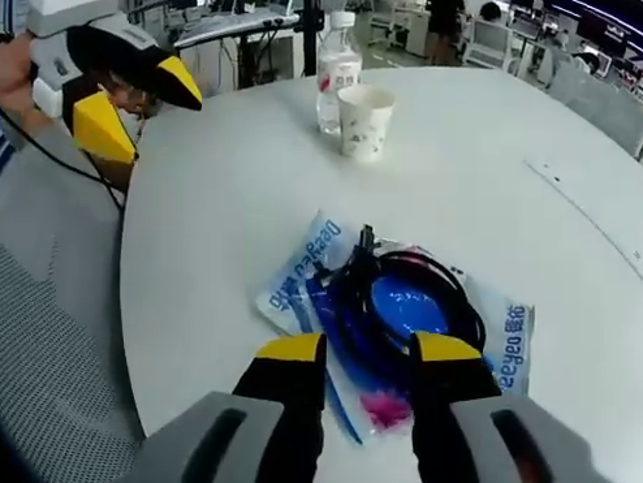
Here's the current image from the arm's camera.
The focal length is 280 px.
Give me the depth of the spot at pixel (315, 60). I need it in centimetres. roughly 65.5 cm
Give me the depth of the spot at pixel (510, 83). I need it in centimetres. roughly 64.1 cm
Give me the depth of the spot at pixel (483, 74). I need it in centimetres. roughly 66.5 cm
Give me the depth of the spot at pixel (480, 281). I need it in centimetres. roughly 21.0 cm
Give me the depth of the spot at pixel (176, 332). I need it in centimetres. roughly 19.8 cm
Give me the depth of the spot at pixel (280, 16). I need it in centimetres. roughly 42.5 cm
